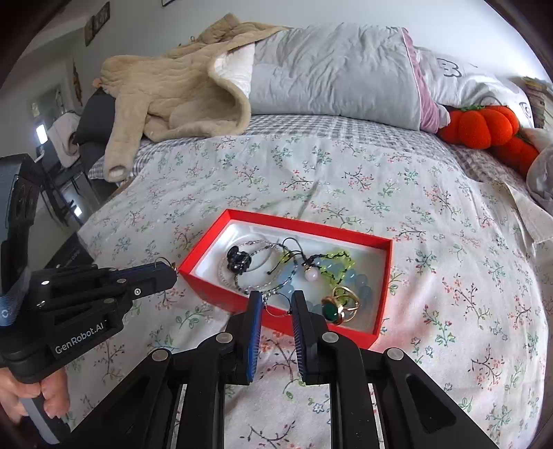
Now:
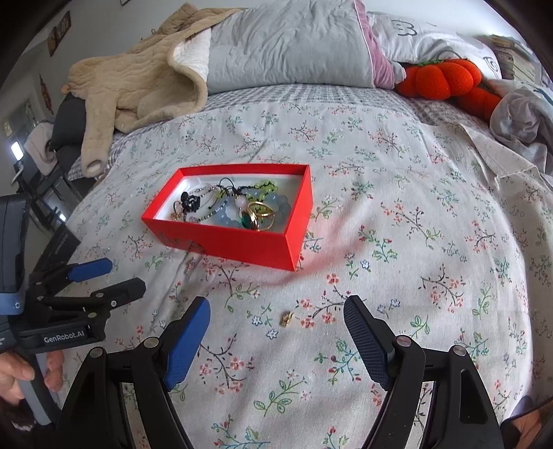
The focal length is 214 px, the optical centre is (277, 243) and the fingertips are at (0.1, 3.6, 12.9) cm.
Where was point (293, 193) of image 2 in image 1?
[375, 274]
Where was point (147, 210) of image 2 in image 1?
[186, 261]
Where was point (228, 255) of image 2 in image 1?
[285, 330]
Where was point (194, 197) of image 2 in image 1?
[249, 256]
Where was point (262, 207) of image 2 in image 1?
[347, 293]
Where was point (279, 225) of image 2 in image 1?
[360, 314]
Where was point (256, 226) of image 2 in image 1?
[342, 320]
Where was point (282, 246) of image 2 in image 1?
[367, 344]
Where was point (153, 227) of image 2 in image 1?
[193, 283]
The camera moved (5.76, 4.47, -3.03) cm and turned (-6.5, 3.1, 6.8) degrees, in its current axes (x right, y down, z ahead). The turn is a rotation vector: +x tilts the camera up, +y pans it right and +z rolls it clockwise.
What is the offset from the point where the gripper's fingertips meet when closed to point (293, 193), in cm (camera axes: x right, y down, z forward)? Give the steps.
In image 1: (375, 274)
Lens distortion: too large to triangulate
Estimated depth ≈ 20.1 cm
Right of the camera = (x - centre x) × depth / focal length = (293 - 277) × 20.1 / 214 = 1.5 cm
Down from the camera = (y - centre y) × depth / focal length = (193 - 243) × 20.1 / 214 = -4.7 cm
From the fingertips = (right, down, depth) - fingertips = (1.5, -4.7, 20.1) - (0.1, 3.6, 12.9) = (1.4, -8.3, 7.2) cm
Between the fingers? no
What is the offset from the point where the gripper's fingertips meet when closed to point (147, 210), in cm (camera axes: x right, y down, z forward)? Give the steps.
In image 1: (186, 261)
Lens distortion: too large to triangulate
Estimated depth ≈ 21.6 cm
Right of the camera ≈ -15.3 cm
Down from the camera ≈ -3.8 cm
From the fingertips = (right, down, depth) - fingertips = (-15.3, -3.8, 21.6) - (0.1, 3.6, 12.9) = (-15.4, -7.4, 8.7) cm
Between the fingers? no
